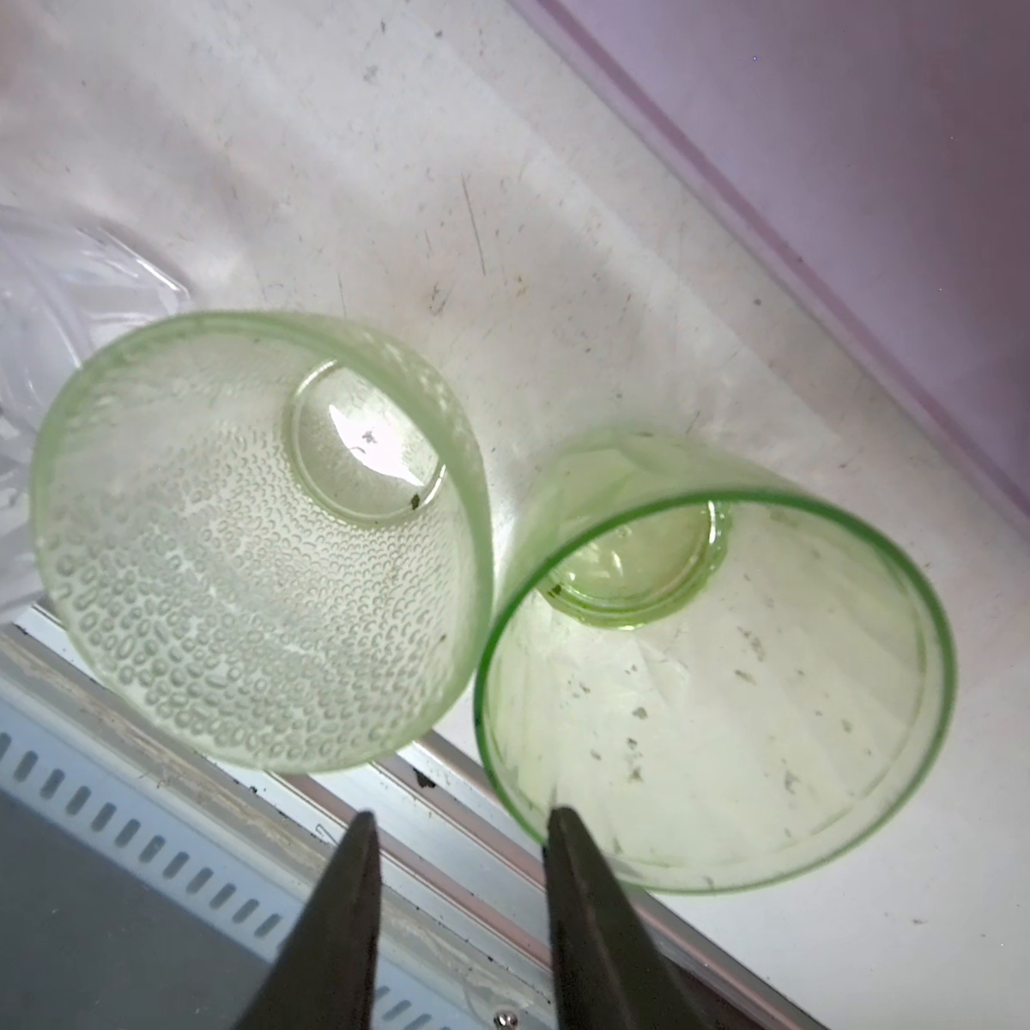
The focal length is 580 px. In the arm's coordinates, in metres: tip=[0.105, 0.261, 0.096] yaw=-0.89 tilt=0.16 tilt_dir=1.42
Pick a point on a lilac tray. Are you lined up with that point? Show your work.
Lilac tray: pixel (971, 166)
Spot straight below the gripper: (477, 589)
Offset right in the picture: about 0.107 m
Offset up in the picture: about 0.103 m
Picture right, in the arm's axes = (cos(yaw), sin(yaw)) = (cos(-0.89), sin(-0.89)) = (0.629, -0.777)
Picture up, in the arm's axes = (-sin(yaw), cos(yaw)) = (0.777, 0.629)
Move = offset right * picture right + offset up * picture up = 0.107 * (0.629, -0.777) + 0.103 * (0.777, 0.629) = (0.147, -0.018) m
Goal = tip + move = (0.105, 0.261) + (0.147, -0.018) = (0.252, 0.243) m
Distance to move = sqrt(0.147^2 + (-0.018)^2) = 0.148 m
Lined up (within 0.02 m)? 0.148 >= 0.02, so no
